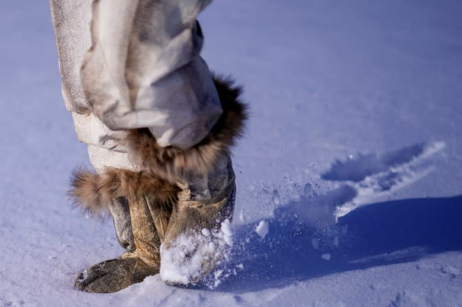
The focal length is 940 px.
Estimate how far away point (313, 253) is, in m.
1.705
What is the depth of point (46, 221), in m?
1.917
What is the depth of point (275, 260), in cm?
168.7
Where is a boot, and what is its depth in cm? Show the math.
Pixel: (198, 226)
Endpoints: (177, 284), (225, 157)
Apparent span = sqrt((225 - 177)^2 + (284 - 157)^2) = 136 px
Actual span: about 22.6 cm
Depth = focal length * actual span / apparent span = 940 * 22.6 / 136 = 156.2 cm
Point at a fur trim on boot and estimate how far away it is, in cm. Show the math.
Pixel: (198, 152)
Endpoints: (143, 168), (245, 109)
Apparent span = sqrt((245 - 143)^2 + (168 - 109)^2) = 118 px
Actual span: about 18.5 cm
Depth = focal length * actual span / apparent span = 940 * 18.5 / 118 = 147.4 cm
